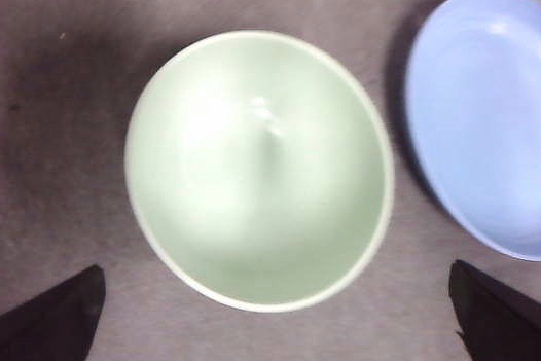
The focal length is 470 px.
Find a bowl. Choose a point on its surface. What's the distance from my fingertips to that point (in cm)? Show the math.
Where the fingertips would meet: at (283, 276), depth ≈ 12.3 cm
Bowl: at (259, 169), depth ≈ 27.7 cm
Forward = object depth − fingertip depth = 27.7 − 12.3 = 15.4 cm
Right of the fingertips ≈ -1.3 cm
Down from the fingertips ≈ -2.7 cm
Total distance = √(forward² + right² + down²) = √(15.4² + (-1.3)² + (-2.7)²) = 15.7 cm
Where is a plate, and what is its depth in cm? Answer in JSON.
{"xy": [508, 122], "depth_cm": 35.6}
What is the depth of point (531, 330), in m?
0.086
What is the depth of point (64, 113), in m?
0.248
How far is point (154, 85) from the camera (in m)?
0.214
